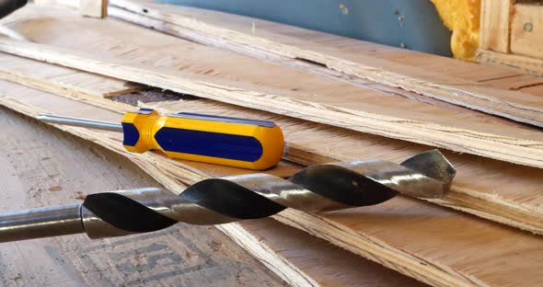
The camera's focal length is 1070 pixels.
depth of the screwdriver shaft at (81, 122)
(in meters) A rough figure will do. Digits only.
0.70
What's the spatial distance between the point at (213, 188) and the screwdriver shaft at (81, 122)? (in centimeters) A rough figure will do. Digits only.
17
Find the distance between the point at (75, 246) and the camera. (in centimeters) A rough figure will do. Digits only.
63
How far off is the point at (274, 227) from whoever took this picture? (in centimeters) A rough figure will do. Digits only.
62
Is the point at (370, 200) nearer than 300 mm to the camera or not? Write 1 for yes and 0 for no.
0
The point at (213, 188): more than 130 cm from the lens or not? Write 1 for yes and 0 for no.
0
